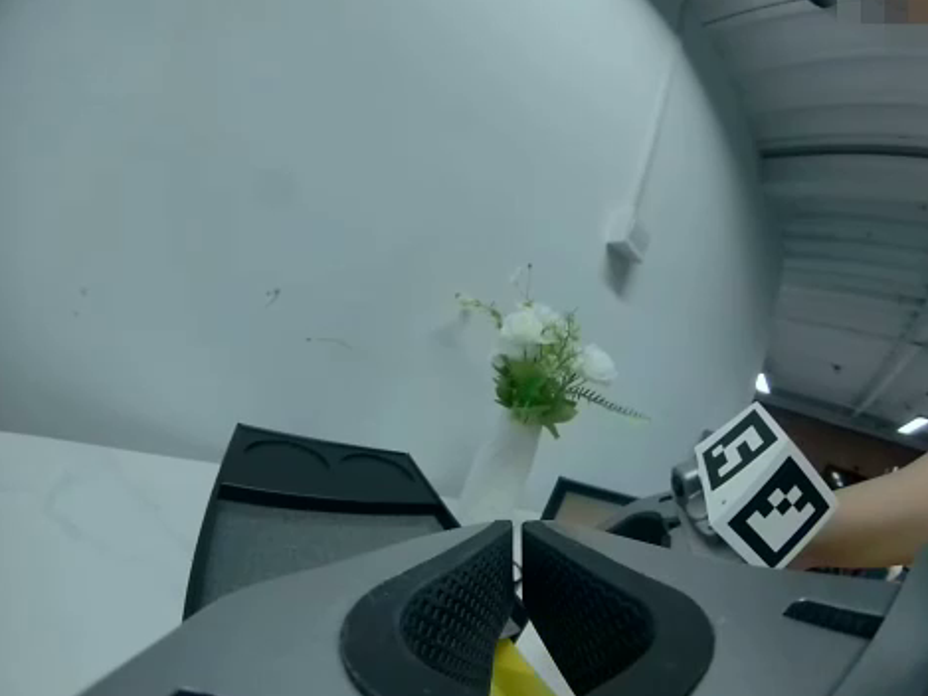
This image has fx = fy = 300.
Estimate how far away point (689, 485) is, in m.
0.19
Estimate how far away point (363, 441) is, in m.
0.39
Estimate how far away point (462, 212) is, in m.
0.39
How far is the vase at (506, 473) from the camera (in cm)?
37.5
